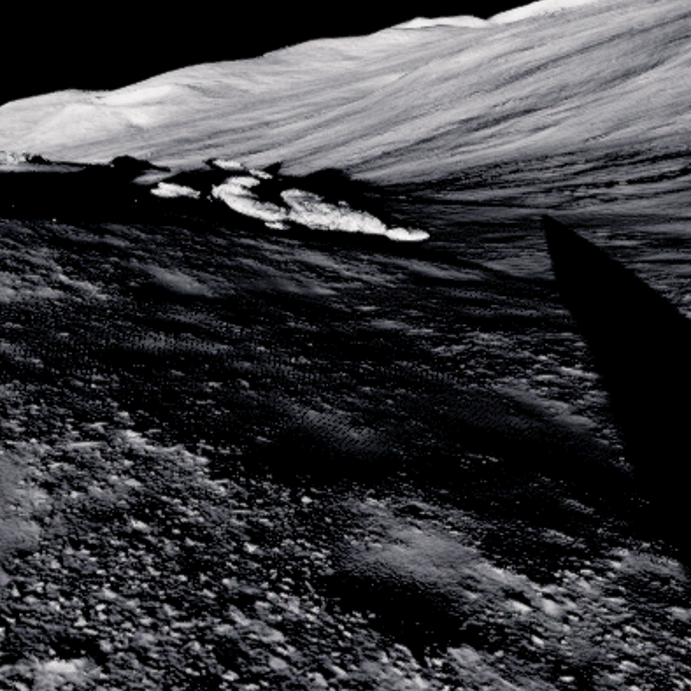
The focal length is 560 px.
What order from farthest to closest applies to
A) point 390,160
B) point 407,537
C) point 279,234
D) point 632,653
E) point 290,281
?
point 390,160, point 279,234, point 290,281, point 407,537, point 632,653

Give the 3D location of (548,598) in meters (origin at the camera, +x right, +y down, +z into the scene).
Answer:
(0.98, 1.27, 2.99)

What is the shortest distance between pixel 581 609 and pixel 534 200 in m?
17.0

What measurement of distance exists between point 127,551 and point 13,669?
0.74 metres

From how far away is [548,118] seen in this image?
3501 centimetres

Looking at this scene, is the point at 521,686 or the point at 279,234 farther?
the point at 279,234

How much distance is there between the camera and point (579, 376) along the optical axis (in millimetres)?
5828

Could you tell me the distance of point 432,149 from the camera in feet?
125

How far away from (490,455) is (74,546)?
2.88m

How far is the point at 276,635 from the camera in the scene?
8.23ft

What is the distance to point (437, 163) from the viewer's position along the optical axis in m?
32.8

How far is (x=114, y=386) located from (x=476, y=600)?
9.99 feet

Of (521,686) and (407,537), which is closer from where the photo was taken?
(521,686)

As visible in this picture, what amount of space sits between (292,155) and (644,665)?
203 feet

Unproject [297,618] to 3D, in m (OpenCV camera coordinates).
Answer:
(-0.24, 1.28, 2.61)

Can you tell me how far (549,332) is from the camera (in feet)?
22.7

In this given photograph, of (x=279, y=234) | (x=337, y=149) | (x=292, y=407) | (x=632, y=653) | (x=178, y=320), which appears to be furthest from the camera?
(x=337, y=149)

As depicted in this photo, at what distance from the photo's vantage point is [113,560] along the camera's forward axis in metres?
2.72

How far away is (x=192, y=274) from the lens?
25.6 feet

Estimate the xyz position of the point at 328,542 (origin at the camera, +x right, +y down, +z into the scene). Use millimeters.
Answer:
(-112, 1082, 3088)

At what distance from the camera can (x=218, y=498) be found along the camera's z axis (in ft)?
10.7

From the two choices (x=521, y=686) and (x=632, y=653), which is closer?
(x=521, y=686)

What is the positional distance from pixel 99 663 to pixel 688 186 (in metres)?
18.6
